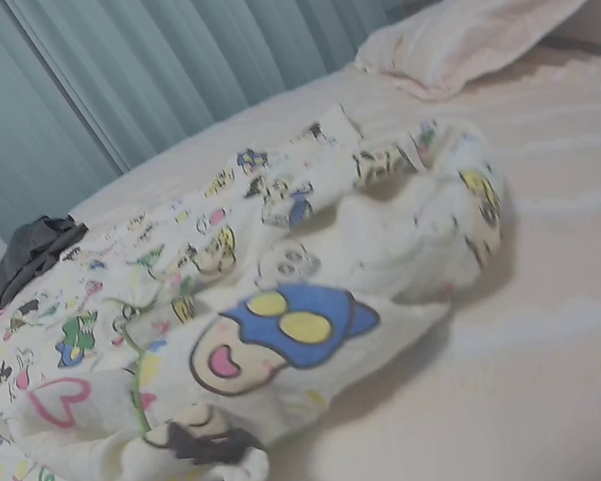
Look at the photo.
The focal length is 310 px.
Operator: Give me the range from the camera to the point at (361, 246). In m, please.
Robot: Around 0.170 m.
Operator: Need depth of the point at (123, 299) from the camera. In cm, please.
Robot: 21.5 cm.
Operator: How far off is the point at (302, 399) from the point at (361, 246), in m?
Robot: Roughly 0.098 m.
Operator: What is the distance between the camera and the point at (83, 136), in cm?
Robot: It's roughly 154.7 cm from the lens.
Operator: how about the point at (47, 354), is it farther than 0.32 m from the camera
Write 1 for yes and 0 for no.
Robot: 0
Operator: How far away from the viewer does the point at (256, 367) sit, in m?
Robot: It's about 0.088 m away.
